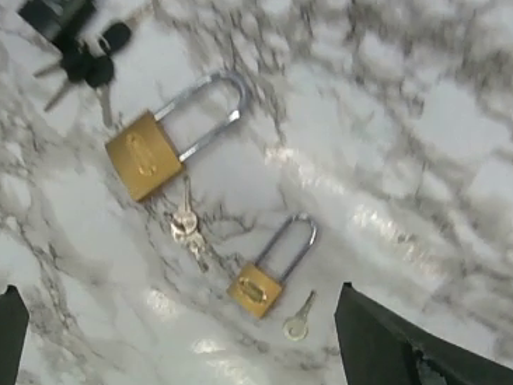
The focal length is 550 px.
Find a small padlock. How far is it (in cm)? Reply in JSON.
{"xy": [146, 158], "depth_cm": 40.5}
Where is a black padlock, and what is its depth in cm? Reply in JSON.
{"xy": [59, 9], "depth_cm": 45.2}
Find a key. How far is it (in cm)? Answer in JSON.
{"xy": [296, 329], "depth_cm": 35.7}
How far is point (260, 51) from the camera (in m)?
0.40
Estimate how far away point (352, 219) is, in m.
0.35
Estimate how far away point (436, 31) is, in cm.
35.2
